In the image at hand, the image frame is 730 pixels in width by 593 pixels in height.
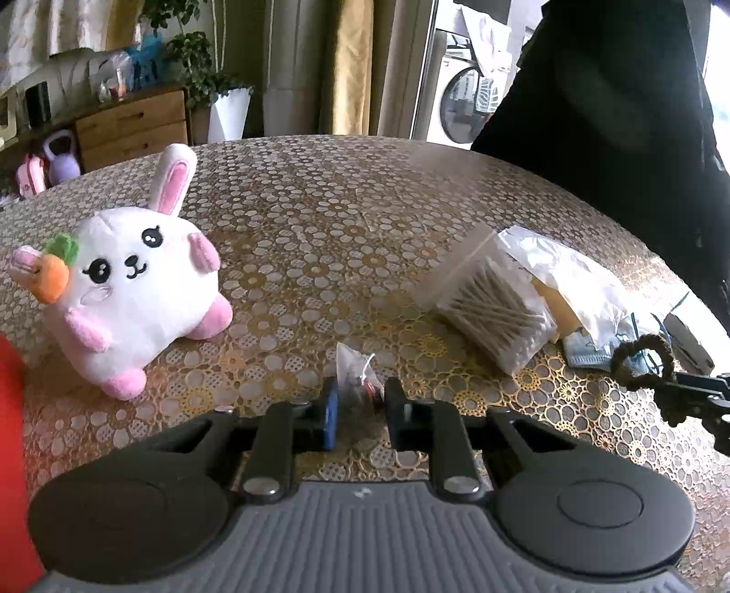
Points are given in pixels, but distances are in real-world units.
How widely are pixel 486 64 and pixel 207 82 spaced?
1.374 metres

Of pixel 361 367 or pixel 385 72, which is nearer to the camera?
pixel 361 367

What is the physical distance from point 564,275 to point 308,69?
59.44 inches

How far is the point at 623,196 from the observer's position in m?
0.488

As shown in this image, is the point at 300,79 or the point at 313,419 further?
the point at 300,79

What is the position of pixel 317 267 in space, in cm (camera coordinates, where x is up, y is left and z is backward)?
(2.7, 3.3, -25.5)

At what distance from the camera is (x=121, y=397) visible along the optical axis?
0.480ft

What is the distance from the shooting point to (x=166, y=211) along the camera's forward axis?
0.159 meters

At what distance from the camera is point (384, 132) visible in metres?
1.454

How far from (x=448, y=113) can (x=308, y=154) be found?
1451 millimetres

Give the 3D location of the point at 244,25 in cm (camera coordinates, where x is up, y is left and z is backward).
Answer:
(129.1, 54.3, -111.5)

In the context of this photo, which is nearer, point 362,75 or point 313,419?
point 313,419

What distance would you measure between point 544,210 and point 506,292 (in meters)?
0.275

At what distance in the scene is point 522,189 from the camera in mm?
438

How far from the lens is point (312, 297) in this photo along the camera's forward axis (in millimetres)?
231

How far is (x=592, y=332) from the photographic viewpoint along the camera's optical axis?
18.5cm

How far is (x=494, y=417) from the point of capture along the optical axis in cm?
8.8

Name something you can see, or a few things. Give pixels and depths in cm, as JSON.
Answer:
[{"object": "bunny", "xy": [132, 292], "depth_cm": 13.2}, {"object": "desk", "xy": [342, 219], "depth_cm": 31.1}]
